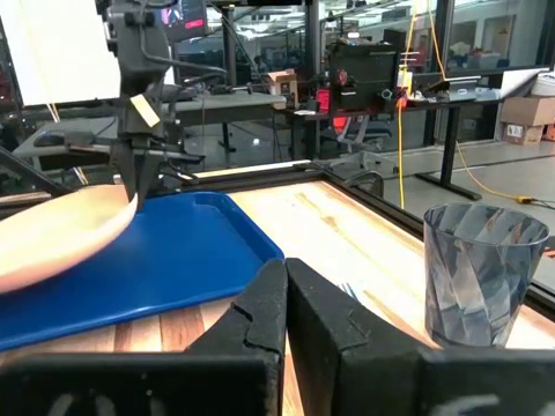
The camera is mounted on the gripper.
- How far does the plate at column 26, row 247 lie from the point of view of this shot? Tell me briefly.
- The z-distance from the camera to the plate at column 26, row 247 is 49.0 cm.
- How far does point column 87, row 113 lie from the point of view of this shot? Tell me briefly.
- The z-distance from the camera to point column 87, row 113 is 293.3 cm.
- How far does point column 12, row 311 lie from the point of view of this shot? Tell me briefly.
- The z-distance from the camera to point column 12, row 311 is 38.8 cm.
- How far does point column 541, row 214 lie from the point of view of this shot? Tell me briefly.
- The z-distance from the camera to point column 541, row 214 is 271.5 cm.
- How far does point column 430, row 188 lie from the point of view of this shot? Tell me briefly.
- The z-distance from the camera to point column 430, row 188 is 326.7 cm.
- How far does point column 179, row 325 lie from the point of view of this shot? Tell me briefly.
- The z-distance from the camera to point column 179, row 325 is 36.9 cm.
